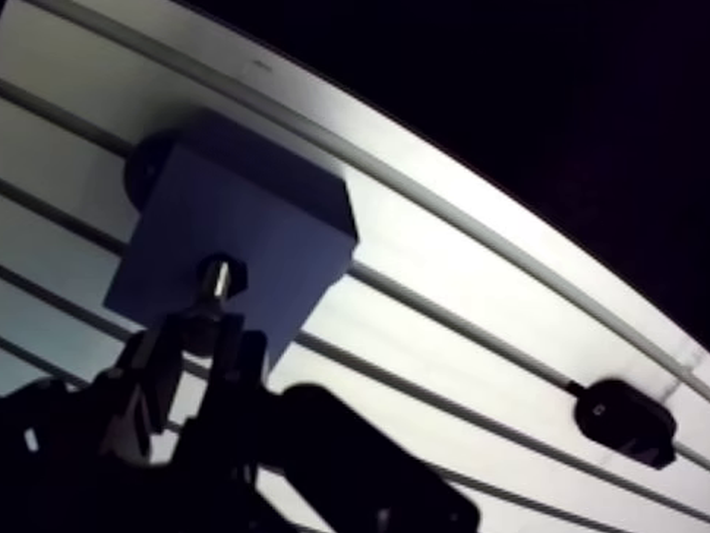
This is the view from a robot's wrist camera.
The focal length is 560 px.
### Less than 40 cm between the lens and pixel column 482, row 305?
Yes.

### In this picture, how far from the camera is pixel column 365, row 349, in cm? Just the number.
31.0

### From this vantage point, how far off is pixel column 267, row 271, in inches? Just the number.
8.1

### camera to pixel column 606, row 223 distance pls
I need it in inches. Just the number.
11.4

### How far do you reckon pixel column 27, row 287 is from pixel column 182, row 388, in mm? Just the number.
109

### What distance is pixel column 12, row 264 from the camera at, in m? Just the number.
0.269

